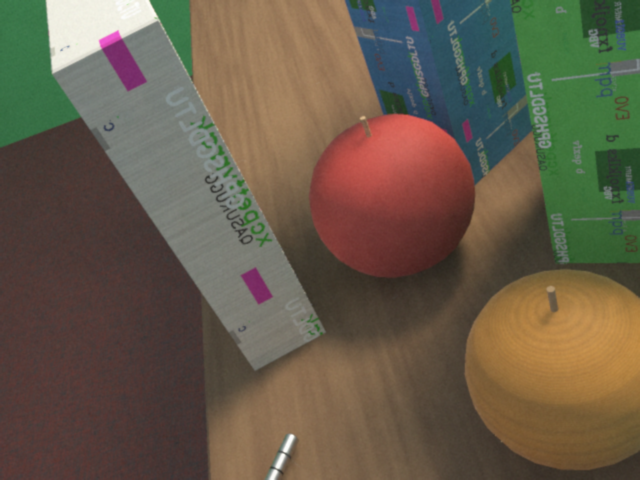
Distance of the box at (x=179, y=168) from the lens? Use centimetres. 26.2
Between the spot at (x=503, y=5) and the box at (x=179, y=168), what's the distance? Use centimetres. 19.0
How far is the spot at (x=38, y=34) from me, looking through this camera? Use centimetres. 245.2
How far does the camera sit from the spot at (x=419, y=166)? Use centimetres. 30.0
